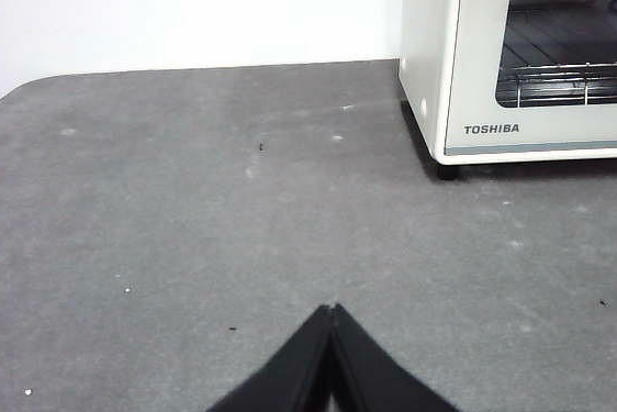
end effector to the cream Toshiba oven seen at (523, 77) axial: 26.9 centimeters
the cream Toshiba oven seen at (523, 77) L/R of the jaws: right
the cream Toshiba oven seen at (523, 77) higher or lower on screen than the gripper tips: higher
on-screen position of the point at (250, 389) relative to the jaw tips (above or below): below
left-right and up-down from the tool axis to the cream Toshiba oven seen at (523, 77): right 13.8 centimeters and up 4.1 centimeters
